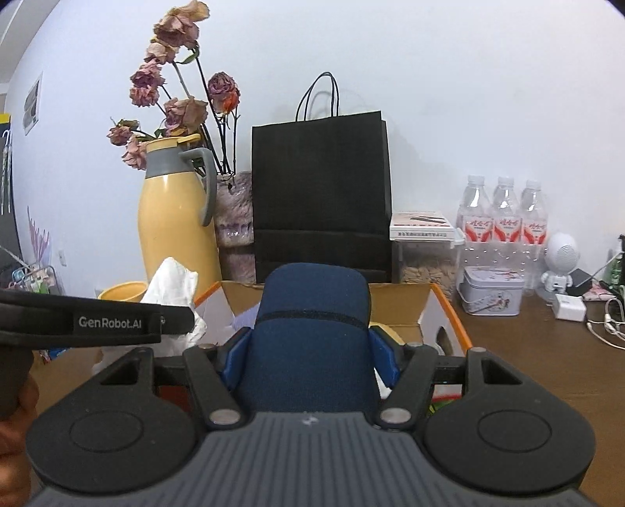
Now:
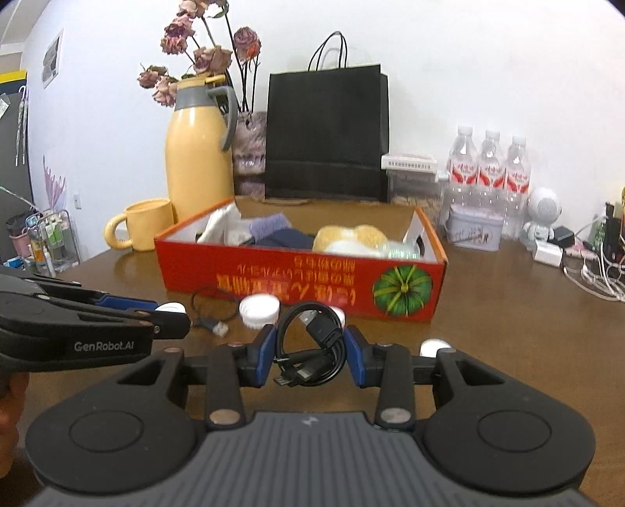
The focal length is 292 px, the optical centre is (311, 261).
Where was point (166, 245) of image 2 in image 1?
hidden
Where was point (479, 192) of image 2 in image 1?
[494, 250]
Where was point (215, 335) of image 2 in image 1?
hidden
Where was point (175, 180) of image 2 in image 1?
[152, 261]
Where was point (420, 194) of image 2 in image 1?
[431, 259]
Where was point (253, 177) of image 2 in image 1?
[240, 248]
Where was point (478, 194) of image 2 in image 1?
[494, 252]
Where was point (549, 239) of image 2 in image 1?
[567, 287]
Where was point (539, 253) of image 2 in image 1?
[562, 311]
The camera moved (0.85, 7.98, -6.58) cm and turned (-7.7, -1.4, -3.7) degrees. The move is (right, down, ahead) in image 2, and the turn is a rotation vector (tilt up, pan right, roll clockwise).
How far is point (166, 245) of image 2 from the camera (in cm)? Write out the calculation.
Same point in image 1: hidden, so can't triangulate
Estimated depth ~ 31.3 cm
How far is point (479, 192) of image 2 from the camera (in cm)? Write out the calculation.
Same point in image 1: (494, 250)
Lens distortion: too large to triangulate
Estimated depth ~ 51.7 cm
